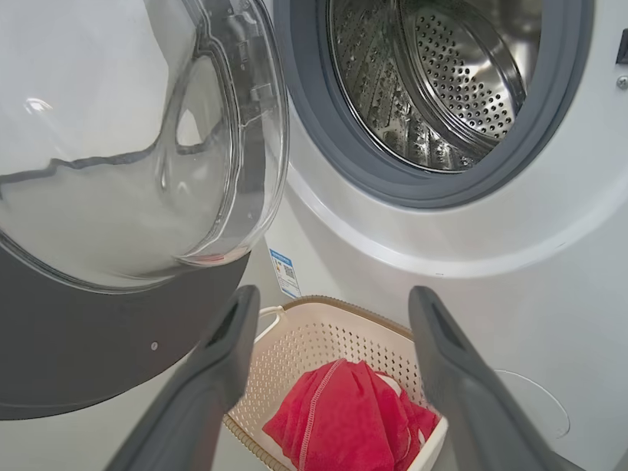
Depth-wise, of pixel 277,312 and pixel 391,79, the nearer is pixel 277,312.
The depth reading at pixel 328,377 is 41.7 cm.
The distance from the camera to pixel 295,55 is 42.7 cm.
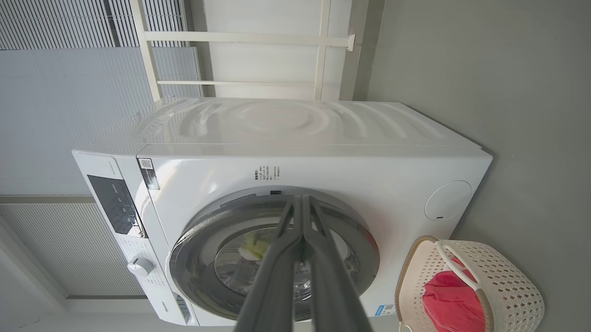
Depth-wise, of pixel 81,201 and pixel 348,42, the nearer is pixel 348,42.
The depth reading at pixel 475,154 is 41.3 cm.
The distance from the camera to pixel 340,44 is 103.7 cm.
